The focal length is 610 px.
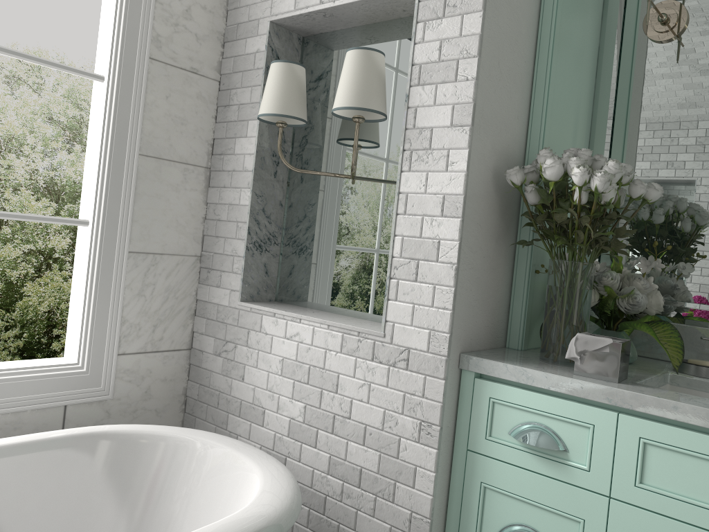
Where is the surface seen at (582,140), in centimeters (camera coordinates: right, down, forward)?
(85, -37, 228)

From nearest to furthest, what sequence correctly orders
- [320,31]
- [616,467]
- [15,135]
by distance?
[616,467], [320,31], [15,135]

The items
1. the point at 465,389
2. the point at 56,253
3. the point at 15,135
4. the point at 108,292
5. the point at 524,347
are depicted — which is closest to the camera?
the point at 465,389

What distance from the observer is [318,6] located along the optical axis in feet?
7.21

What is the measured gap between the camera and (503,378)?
1.72 meters

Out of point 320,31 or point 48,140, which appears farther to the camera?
point 48,140

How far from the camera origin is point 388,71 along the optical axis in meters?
2.21

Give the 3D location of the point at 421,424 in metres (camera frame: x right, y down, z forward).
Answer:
(0.20, 0.54, 1.81)

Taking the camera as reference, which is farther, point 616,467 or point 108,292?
point 108,292

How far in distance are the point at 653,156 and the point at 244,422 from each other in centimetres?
178

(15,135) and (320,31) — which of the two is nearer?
(320,31)

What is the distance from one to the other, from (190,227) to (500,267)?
1.25 m

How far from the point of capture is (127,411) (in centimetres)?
234

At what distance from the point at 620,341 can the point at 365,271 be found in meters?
0.89

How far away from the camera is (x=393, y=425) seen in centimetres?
186

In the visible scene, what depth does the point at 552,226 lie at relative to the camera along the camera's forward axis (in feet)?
5.96

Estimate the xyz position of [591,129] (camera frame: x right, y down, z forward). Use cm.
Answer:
(90, -42, 233)

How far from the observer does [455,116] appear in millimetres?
1803

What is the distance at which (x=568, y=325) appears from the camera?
1.78m

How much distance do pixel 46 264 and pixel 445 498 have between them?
21.3 feet

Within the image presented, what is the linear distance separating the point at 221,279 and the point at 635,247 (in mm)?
1566

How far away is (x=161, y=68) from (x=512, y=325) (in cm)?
160

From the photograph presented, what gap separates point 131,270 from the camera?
2307mm
